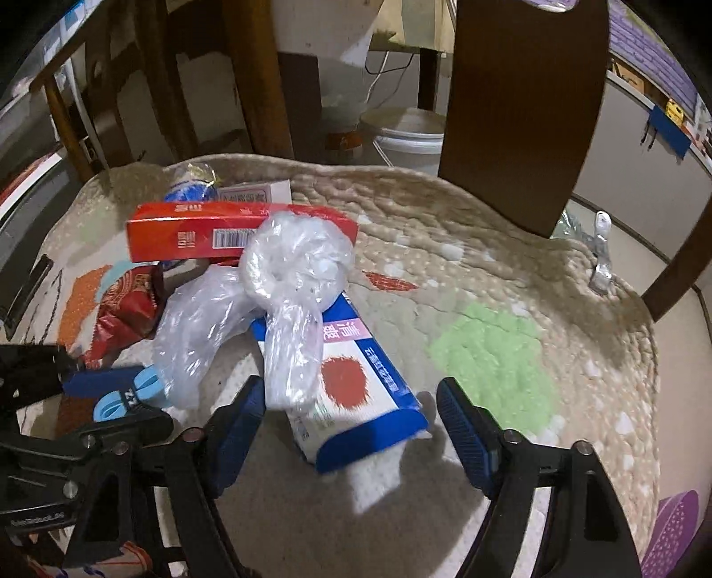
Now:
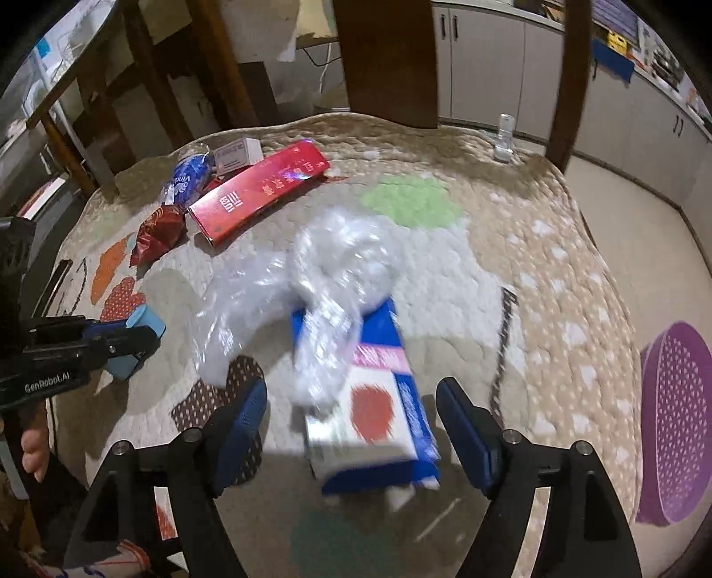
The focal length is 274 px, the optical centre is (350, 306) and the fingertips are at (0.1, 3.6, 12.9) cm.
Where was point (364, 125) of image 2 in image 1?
[453, 204]
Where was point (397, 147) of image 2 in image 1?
[490, 251]
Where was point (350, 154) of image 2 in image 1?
[421, 242]
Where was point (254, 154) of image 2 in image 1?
[279, 200]
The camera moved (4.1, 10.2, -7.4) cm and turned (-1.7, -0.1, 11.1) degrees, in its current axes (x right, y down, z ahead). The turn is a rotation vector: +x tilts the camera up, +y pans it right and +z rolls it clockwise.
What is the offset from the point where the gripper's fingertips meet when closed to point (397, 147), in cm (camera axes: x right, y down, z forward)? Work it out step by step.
Match in image 1: (490, 251)
Lens distortion: large, but it has little effect on this depth
Corrected for the turn = (490, 251) rotated by (1.7, 0.1, -11.1) degrees = (478, 216)
Parallax in x = 478 - 397 = 81 px
Pixels from centre = 478 - 350 = 128 px
Depth = (focal length × move right - pixels from centre × move ahead) / parallax = (274 × 4.1 - 128 × (-7.4)) / 81 = (1123.4 - (-947.2)) / 81 = 2070.6 / 81 = 25.6 cm
Right of the camera ≈ 5.1 cm
Down from the camera ≈ -17.1 cm
Offset = (right, down, depth) - fingertips = (5.1, -17.1, 25.6) - (0.1, 3.6, 12.9) = (5.0, -20.7, 12.7) cm
Between the fingers? no
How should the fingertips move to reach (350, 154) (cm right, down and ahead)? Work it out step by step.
Match in image 1: (421, 242)
Lens distortion: too large to triangulate
Depth ≈ 26.1 cm
Right of the camera ≈ 0.0 cm
Down from the camera ≈ -16.2 cm
Offset = (right, down, depth) - fingertips = (0.0, -16.2, 26.1) - (0.1, 3.6, 12.9) = (-0.1, -19.8, 13.2) cm
Between the fingers? no
